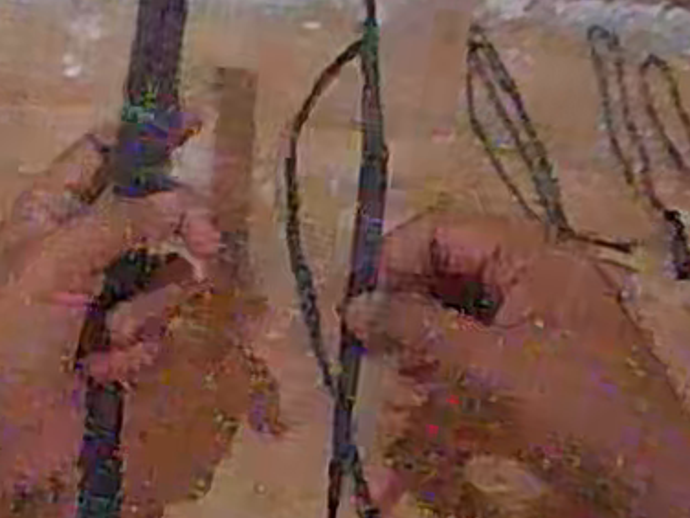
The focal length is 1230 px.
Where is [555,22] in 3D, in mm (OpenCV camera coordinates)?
(87, -100, 548)

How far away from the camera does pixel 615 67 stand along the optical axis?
54.2 cm

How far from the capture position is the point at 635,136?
0.526 m

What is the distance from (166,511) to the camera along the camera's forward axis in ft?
1.387

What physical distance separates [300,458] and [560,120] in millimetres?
182

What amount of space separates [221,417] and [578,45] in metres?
0.227

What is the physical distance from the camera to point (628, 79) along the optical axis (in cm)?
54.0

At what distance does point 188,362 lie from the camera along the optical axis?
1.480 ft

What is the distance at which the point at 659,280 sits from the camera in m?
0.493

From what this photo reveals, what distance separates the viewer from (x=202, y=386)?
44.8 cm

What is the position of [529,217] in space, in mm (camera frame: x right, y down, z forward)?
(69, -16, 496)

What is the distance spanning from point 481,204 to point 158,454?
161 millimetres

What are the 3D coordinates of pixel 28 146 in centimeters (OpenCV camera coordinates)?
(-12.9, -4.6, 49.0)

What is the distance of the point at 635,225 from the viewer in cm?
50.3

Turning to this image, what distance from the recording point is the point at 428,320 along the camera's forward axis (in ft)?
1.490

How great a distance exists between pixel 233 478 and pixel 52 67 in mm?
195
